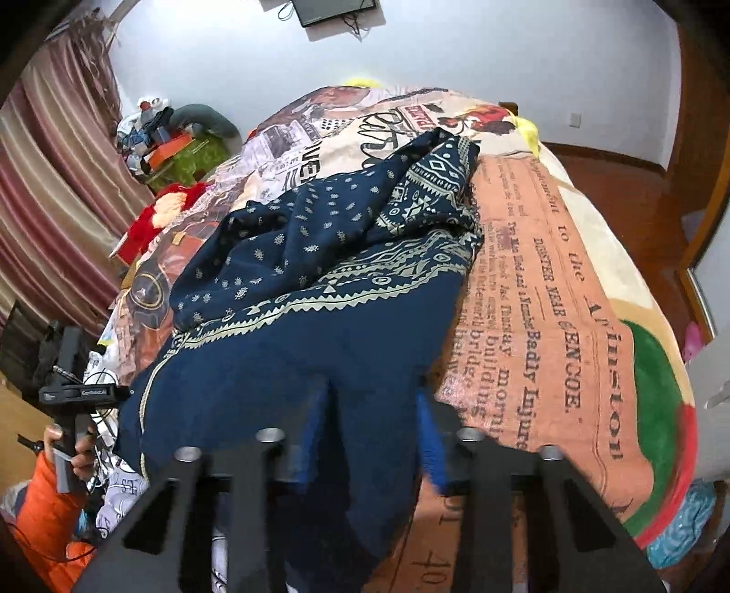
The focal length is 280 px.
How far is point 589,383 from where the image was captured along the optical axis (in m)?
0.105

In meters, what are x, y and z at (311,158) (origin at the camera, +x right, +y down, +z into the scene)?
(-0.106, -0.282, 0.469)

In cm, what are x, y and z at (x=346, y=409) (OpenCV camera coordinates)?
(-1.0, 4.4, 11.8)

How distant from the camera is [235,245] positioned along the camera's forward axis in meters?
0.291

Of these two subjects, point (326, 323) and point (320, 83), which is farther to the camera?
point (320, 83)

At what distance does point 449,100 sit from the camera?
1.704 ft

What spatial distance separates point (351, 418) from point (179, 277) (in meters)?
0.256

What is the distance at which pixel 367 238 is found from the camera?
0.902 ft

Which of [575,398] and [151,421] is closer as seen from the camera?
[575,398]

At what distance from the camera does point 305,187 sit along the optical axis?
0.333 m

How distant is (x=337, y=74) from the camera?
1151mm

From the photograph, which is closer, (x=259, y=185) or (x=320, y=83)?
(x=259, y=185)

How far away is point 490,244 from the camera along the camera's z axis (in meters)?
0.236

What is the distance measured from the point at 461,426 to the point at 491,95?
172.5 cm

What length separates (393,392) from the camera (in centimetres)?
11.9

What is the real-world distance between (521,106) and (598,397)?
1.741m

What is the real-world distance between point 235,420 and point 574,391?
0.171m
